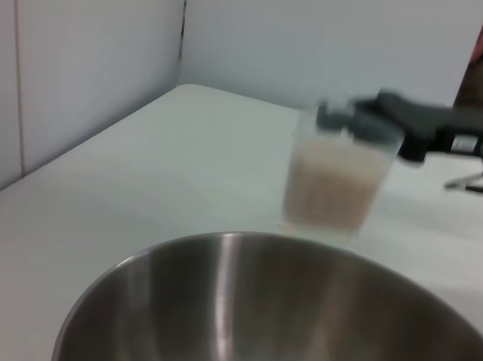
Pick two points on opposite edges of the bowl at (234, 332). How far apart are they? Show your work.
Actual span ~ 21.5 cm
Opposite edges: (60, 333), (477, 333)
Span in pixels = 477 - 60 = 417 px
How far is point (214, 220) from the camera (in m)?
0.530
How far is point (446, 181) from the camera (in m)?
0.654
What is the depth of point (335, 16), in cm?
74.9
